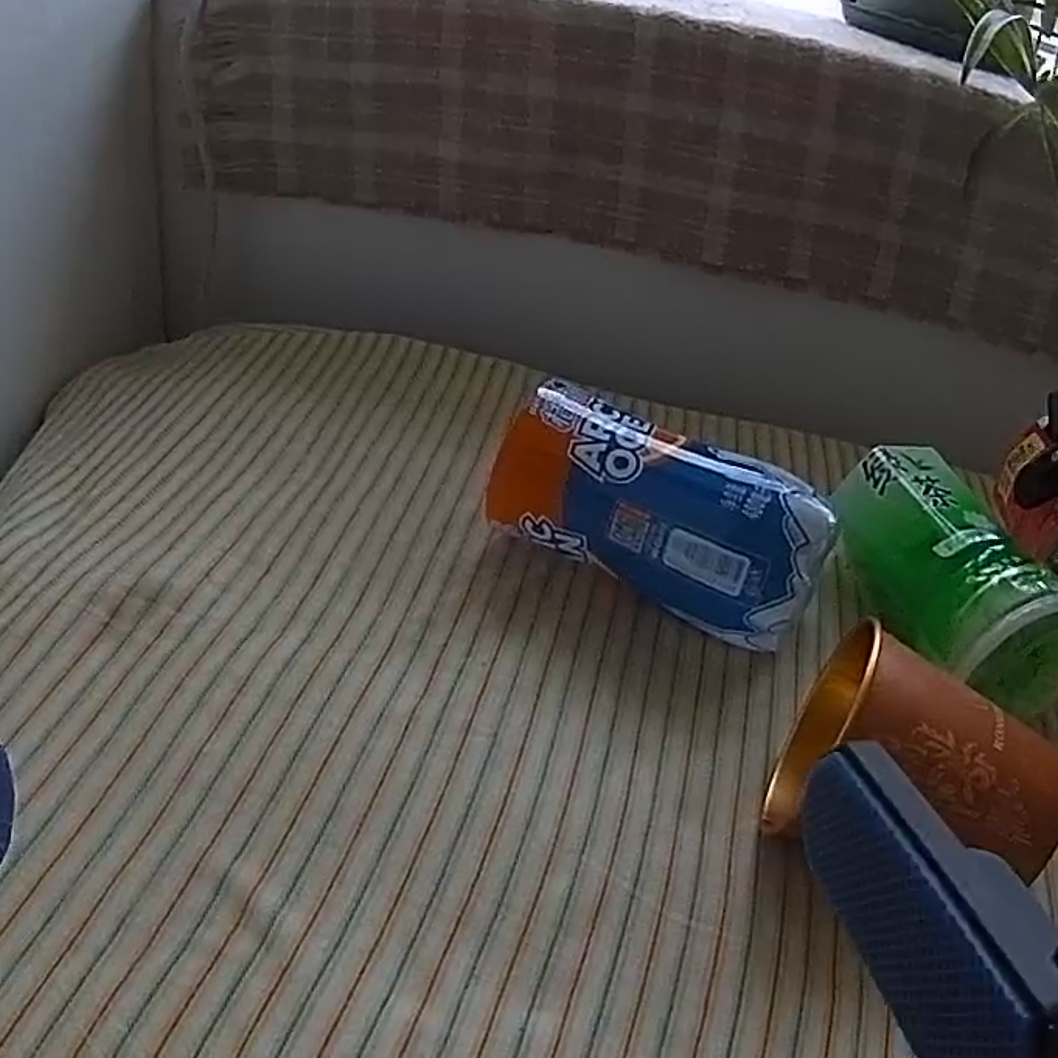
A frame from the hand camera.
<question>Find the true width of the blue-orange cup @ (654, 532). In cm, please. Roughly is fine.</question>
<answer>Probably around 6 cm.</answer>
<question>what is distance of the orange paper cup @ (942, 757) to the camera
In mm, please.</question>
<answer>Close to 227 mm.</answer>
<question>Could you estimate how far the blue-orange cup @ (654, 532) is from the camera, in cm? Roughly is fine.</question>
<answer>Looks like 33 cm.</answer>
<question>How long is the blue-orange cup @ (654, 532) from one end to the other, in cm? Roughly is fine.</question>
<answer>I make the blue-orange cup @ (654, 532) about 13 cm.</answer>
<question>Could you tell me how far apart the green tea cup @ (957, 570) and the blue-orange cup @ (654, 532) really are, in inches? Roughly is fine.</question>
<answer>I get 5 in.</answer>
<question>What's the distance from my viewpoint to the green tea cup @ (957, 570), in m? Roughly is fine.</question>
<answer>Approximately 0.30 m.</answer>
